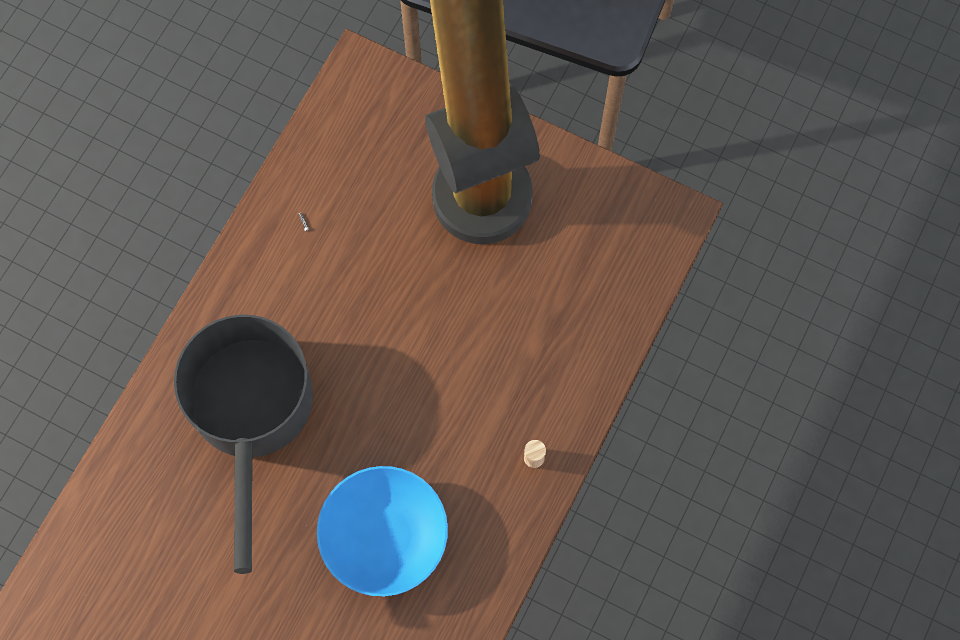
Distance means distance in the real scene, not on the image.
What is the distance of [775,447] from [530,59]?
0.91 metres

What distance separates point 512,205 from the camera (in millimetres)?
2023

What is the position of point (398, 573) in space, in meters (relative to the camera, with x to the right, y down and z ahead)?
(-0.104, 0.325, 1.890)

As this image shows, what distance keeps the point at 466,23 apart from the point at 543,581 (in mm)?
1291

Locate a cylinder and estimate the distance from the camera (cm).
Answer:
(534, 453), 190.6 cm

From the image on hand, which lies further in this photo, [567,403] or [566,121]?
[566,121]

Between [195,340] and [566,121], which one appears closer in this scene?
[195,340]

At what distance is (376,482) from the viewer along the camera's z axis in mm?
1916

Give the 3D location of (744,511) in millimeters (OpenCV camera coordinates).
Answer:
(477, 345, 2660)

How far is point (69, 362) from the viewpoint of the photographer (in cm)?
275.1

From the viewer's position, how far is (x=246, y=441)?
1858 mm

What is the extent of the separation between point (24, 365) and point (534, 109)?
1.09 m

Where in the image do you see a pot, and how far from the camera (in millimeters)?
(244,401), 1968 millimeters

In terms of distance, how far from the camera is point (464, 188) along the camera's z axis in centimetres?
186.8

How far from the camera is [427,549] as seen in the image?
6.217 feet

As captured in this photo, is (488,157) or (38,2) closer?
(488,157)

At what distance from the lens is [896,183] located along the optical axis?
2.86 metres

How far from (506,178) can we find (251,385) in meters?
0.44

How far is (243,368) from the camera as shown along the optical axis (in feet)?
6.51
